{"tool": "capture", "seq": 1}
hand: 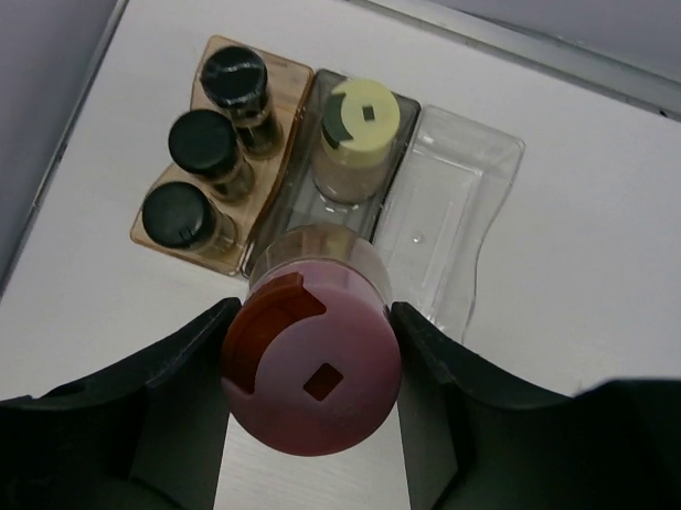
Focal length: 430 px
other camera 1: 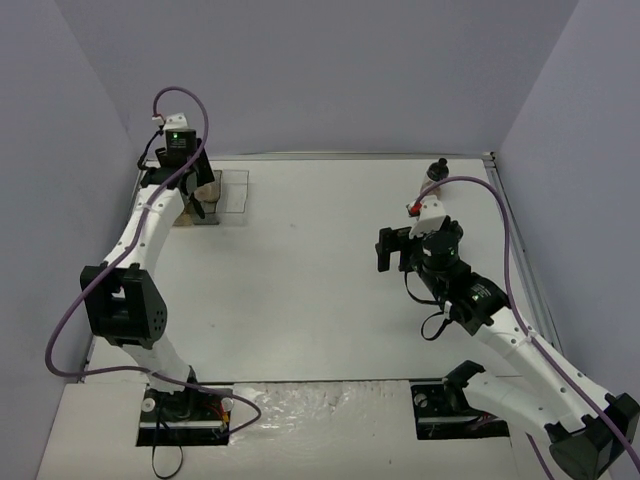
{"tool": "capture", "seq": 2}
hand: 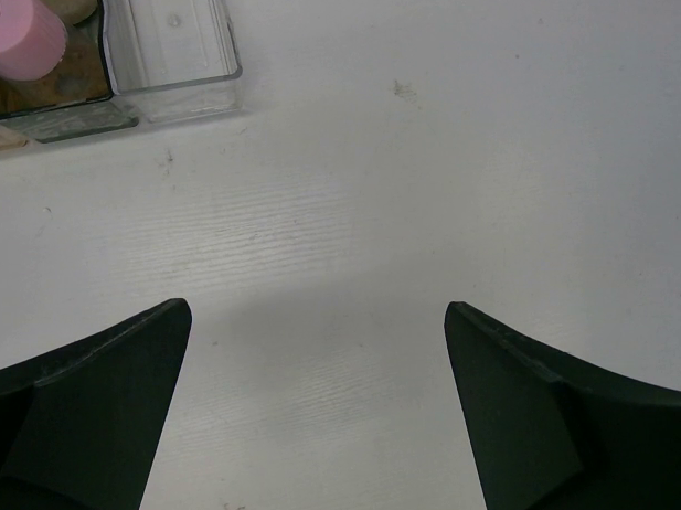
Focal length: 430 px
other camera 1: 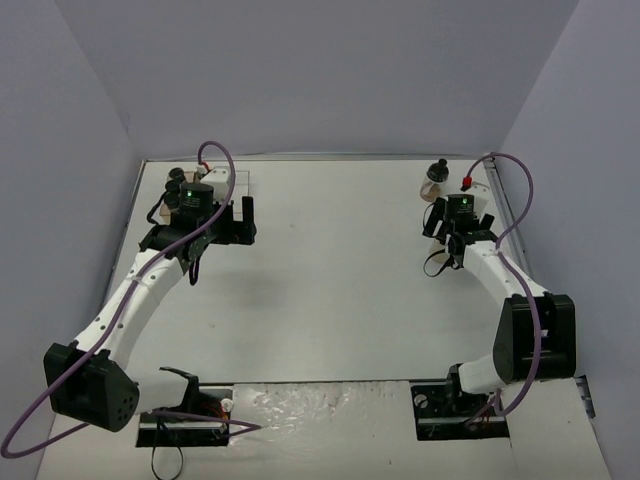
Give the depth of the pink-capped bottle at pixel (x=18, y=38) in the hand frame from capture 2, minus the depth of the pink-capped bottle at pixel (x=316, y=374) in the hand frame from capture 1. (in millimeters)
108
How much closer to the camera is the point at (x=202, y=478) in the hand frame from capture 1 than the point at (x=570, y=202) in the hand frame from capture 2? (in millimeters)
272
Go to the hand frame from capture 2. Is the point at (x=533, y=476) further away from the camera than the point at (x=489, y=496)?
Nope
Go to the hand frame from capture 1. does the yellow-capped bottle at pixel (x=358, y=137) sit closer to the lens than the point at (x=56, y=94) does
Yep
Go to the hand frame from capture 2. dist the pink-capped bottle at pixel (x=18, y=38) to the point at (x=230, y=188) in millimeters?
154
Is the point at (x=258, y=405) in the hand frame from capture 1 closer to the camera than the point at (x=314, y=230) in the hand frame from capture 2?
Yep
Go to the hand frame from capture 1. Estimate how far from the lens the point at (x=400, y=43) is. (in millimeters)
388
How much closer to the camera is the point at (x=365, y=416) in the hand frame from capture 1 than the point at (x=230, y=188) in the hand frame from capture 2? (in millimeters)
223
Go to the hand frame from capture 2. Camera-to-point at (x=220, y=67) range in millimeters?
339
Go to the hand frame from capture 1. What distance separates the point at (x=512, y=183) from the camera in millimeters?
378
